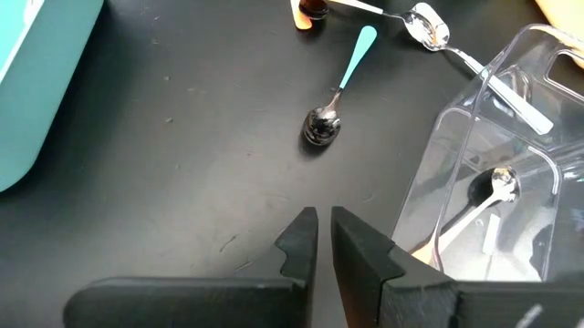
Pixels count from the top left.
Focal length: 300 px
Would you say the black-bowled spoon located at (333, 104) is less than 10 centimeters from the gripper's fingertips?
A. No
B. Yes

A

